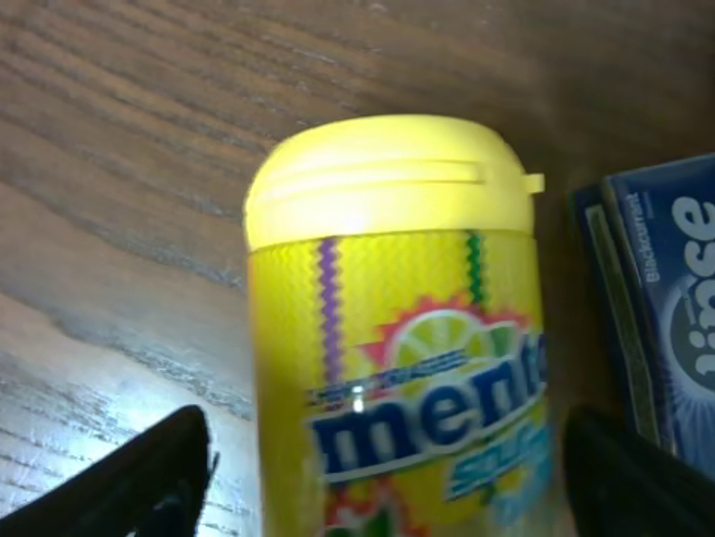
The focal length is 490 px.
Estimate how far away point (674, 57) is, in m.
0.14
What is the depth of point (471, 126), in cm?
8.9
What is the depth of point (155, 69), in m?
0.13
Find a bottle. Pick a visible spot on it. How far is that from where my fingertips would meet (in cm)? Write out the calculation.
Where the fingertips would meet: at (378, 444), depth ≈ 9.5 cm
Bottle: at (405, 430), depth ≈ 7.6 cm
Forward = object depth - fingertip depth = 7.6 - 9.5 = -1.9 cm
Right of the fingertips ≈ 0.4 cm
Down from the fingertips ≈ -0.9 cm
Distance = √(forward² + right² + down²) = √((-1.9)² + 0.4² + (-0.9)²) = 2.1 cm
